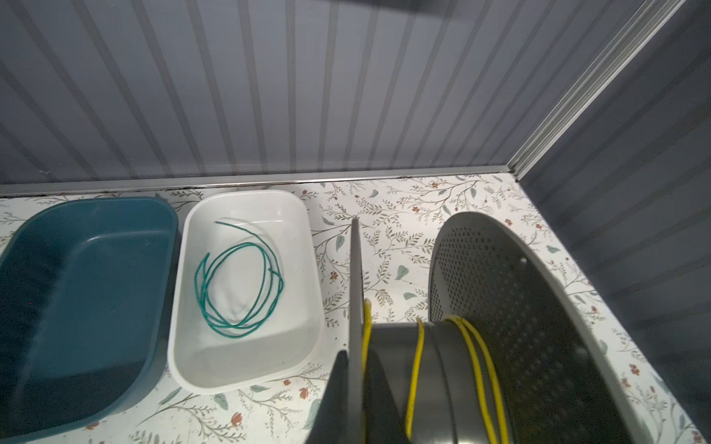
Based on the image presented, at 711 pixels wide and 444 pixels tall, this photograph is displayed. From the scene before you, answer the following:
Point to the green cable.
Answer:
(238, 284)

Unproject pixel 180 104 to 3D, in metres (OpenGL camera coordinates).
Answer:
(-0.267, 0.167, -0.378)

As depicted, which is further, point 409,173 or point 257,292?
point 409,173

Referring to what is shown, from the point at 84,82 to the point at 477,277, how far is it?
0.507 meters

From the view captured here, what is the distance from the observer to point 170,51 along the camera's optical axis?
325 millimetres

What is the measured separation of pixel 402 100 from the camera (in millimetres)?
461

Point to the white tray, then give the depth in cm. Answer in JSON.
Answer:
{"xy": [238, 361], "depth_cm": 31.1}

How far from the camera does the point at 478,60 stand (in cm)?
43.4

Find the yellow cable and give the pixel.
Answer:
[477, 369]

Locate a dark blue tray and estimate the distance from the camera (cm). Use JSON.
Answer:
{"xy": [77, 277], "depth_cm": 33.1}

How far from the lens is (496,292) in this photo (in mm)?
103

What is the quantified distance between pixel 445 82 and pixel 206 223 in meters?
0.458

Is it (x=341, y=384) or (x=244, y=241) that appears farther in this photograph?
(x=244, y=241)

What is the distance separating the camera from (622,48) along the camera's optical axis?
0.459 meters

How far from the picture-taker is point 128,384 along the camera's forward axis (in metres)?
0.284

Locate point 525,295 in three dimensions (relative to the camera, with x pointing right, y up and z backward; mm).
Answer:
(59, -24, -87)

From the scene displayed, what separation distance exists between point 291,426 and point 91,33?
1.618 ft

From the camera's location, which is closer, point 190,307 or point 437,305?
point 437,305

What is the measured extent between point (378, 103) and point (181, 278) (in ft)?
1.301

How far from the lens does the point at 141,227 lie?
37.2 cm

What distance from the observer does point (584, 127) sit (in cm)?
54.1
